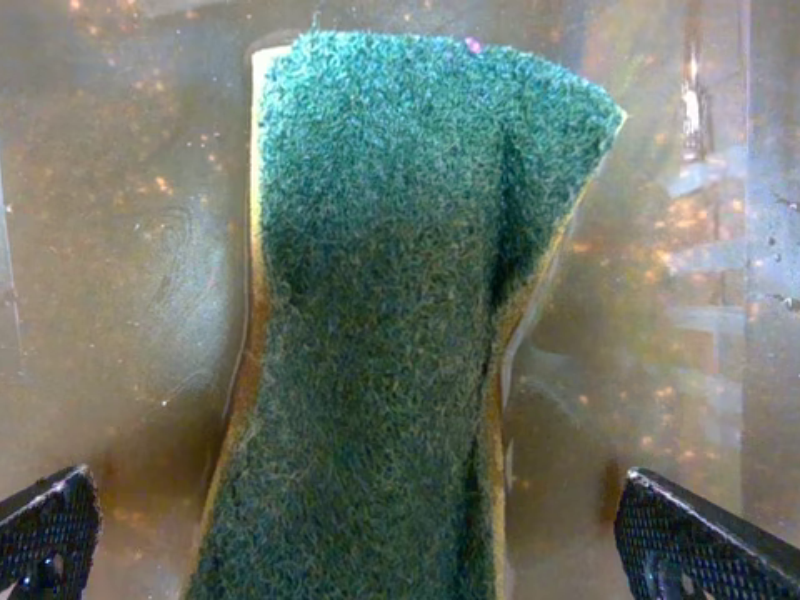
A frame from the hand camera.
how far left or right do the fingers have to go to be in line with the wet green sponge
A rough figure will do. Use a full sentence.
The off-center distance of the wet green sponge from the gripper centerline is 12 mm to the right.
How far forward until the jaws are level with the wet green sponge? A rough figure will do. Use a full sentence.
For the fingertips to be even with the wet green sponge, the arm must advance 10 mm.
